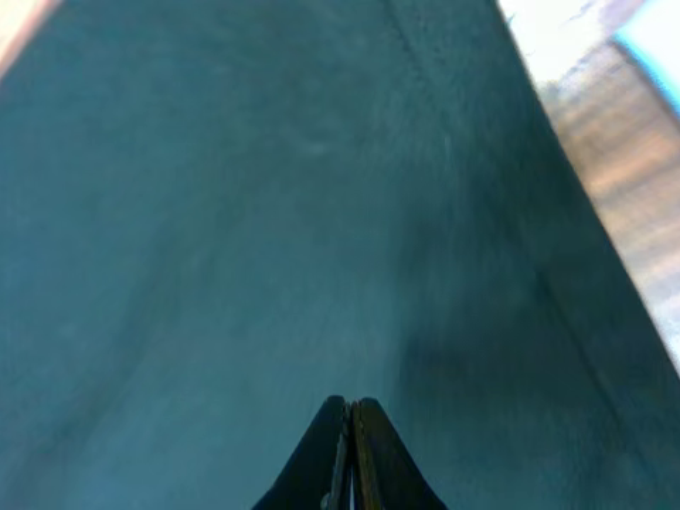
> Under 0.4 m from the camera, the spot at (170, 315)? Write 1 for yes and 0 for no.
1
> depth of the spot at (156, 109)
(Unit: meters) Just the number.
0.153
> Would you say the spot at (92, 313) lies more than 0.098 m from where the camera is? Write 1 for yes and 0 for no.
1
> What's the camera's distance to the spot at (533, 269)? (Unit: meters) Just the number.
0.123
> What depth does the camera see the spot at (51, 145) at? (Unit: meters) Just the number.
0.173
